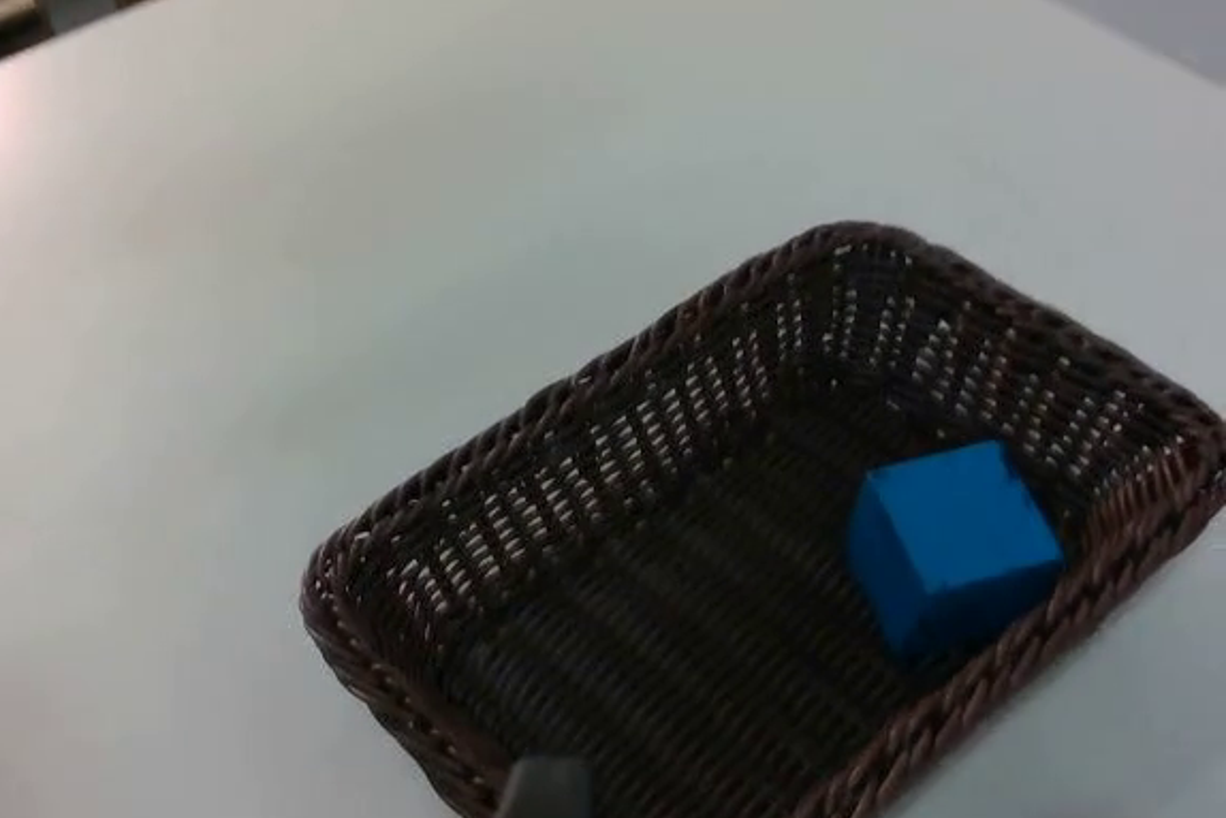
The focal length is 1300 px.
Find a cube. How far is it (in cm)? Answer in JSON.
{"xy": [953, 541], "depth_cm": 43.7}
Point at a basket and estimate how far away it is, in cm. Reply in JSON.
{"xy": [340, 588], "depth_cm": 43.7}
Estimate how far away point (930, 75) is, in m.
0.711
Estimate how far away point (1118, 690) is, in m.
0.474
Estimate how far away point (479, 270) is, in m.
0.630
